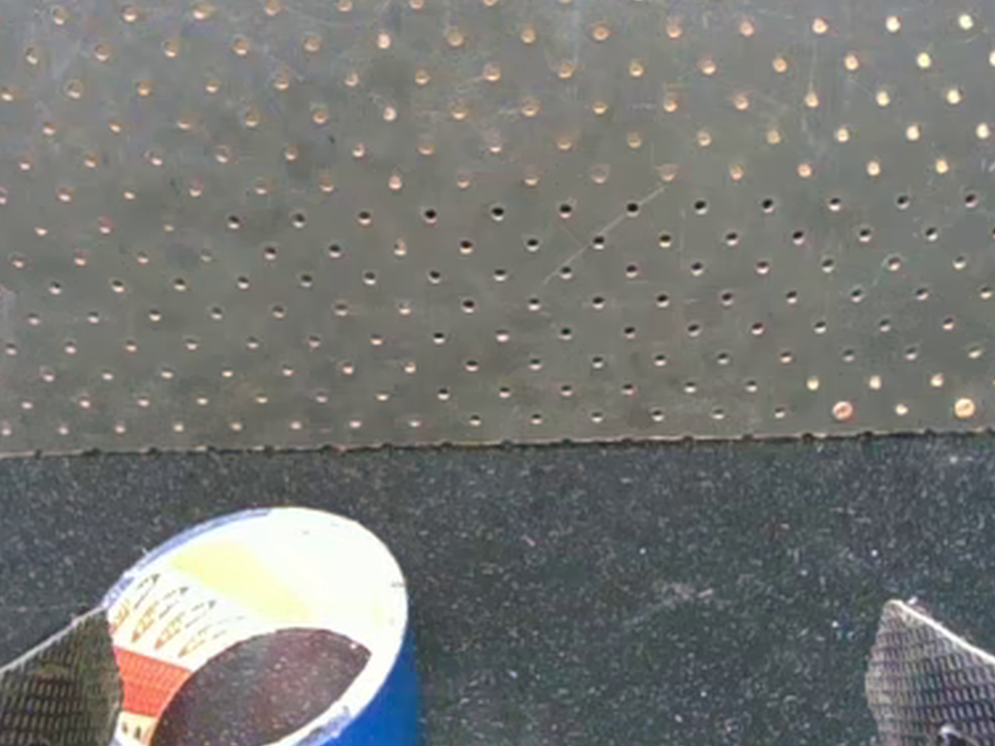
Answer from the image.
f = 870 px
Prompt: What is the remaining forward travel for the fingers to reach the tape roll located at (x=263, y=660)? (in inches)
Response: 5 in along the approach axis.

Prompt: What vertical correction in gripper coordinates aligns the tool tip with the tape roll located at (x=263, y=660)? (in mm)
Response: Shift 147 mm down.

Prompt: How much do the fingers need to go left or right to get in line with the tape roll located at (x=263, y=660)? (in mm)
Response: It's 78 mm to the left.

